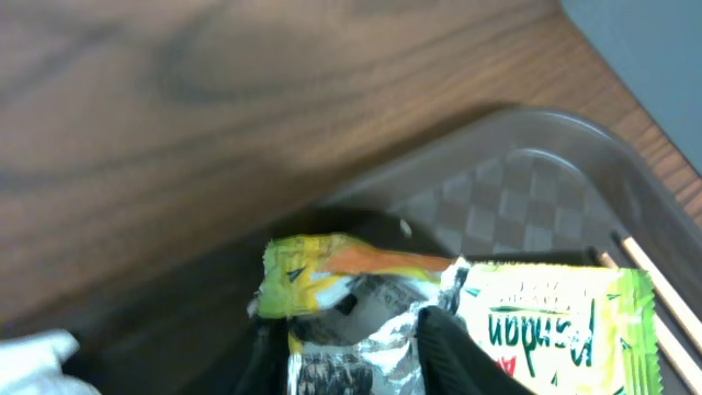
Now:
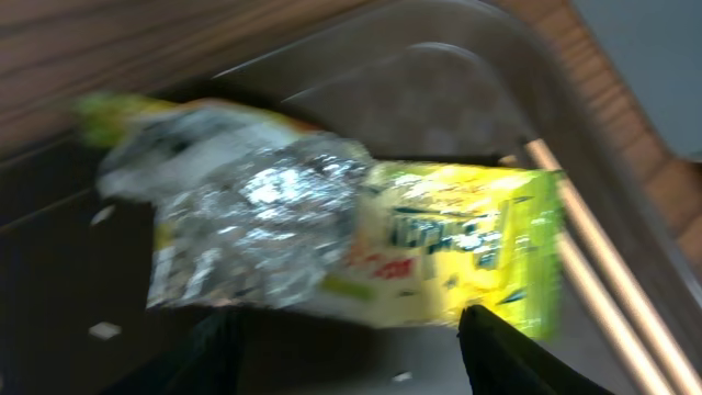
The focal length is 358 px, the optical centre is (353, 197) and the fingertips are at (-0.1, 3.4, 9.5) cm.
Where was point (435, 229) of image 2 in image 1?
[533, 327]
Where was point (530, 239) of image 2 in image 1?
[625, 336]
